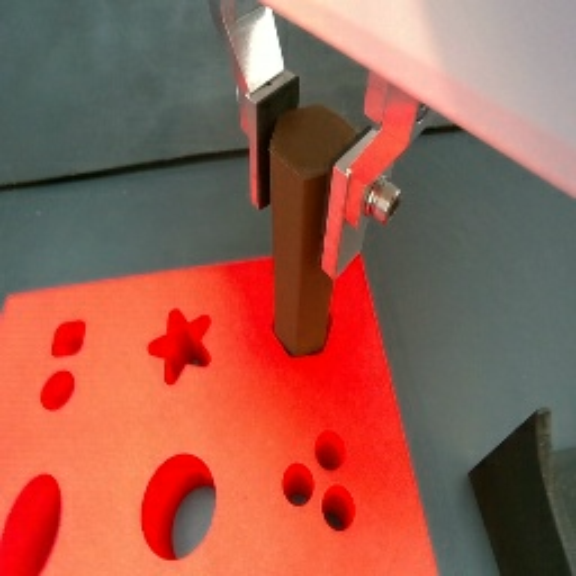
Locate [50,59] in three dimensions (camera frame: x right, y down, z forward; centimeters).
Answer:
(-21.5, -16.1, 32.5)

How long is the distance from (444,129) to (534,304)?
17.0 cm

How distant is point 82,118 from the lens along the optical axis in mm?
334

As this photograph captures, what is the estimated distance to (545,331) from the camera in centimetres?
25.6

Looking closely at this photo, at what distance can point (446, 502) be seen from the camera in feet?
0.679

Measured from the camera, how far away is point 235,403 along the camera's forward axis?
0.187 meters

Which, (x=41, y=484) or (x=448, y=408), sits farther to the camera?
(x=448, y=408)

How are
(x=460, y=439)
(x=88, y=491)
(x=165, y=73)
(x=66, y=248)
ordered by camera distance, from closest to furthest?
(x=88, y=491) < (x=460, y=439) < (x=66, y=248) < (x=165, y=73)

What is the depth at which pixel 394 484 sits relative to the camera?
16.6 centimetres

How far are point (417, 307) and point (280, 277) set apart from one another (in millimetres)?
147

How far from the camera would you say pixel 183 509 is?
0.208 meters

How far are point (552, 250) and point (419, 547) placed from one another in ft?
0.786

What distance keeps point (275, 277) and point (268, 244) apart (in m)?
0.135

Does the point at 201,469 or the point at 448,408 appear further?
the point at 448,408

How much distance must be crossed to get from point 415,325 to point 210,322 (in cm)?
15.0

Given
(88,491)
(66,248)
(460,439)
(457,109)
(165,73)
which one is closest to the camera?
(457,109)

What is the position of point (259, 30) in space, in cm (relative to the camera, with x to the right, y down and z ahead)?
(-0.8, -6.9, 12.4)

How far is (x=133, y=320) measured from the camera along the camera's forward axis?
212 millimetres

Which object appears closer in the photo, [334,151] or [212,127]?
[334,151]

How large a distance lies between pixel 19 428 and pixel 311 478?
0.155 meters

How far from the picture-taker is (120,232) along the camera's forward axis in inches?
12.41

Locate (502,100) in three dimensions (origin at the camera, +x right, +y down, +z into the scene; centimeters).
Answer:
(3.9, -2.5, 6.1)

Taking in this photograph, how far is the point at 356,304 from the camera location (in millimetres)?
212
